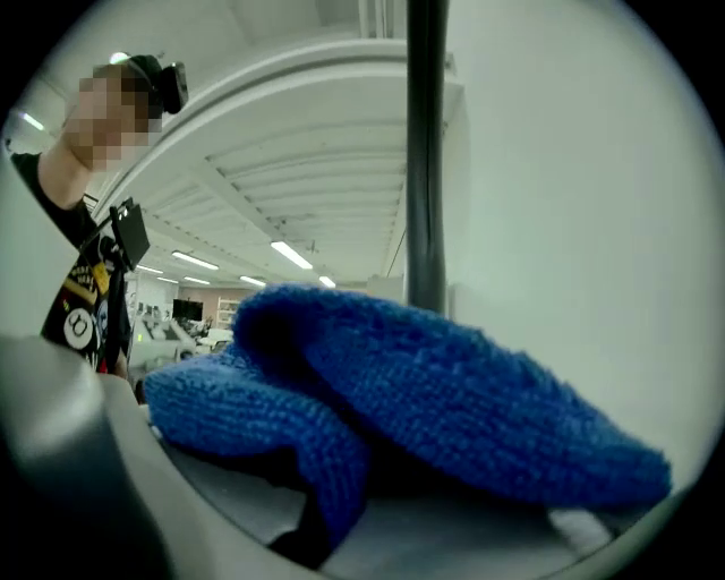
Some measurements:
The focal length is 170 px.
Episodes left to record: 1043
<question>From where this photo was taken, how far away is the pole near (427,171)? Report lengths in metres. Tell me briefly.</question>
<answer>Roughly 0.11 m.</answer>
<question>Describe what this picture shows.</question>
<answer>A crumpled blue cloth lies on a pale surface in front of a dark upright pole, with a person in a dark patterned top standing at the left in a bright room with ceiling lights.</answer>
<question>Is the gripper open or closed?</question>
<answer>It isn't clear from this view whether the gripper is open or closed.</answer>
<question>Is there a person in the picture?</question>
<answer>Yes, a person is standing at the left side.</answer>
<question>Where along the depth axis is the spot at (361,169), counting from the camera? Report lengths in metres. Answer in a sentence.</question>
<answer>The spot at (361,169) sits about 1.33 m away.</answer>
<question>Depth of the spot at (346,169) from the viewer? Report lengths in metres. Answer in a sentence.</question>
<answer>That's 1.32 m.</answer>
<question>Measure the spot at (334,152) to the pole near (427,171), straight line. Report lengths in metres. Tell me briefly.</question>
<answer>Close to 1.45 m.</answer>
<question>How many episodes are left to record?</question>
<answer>There are 1043 episodes left to record.</answer>
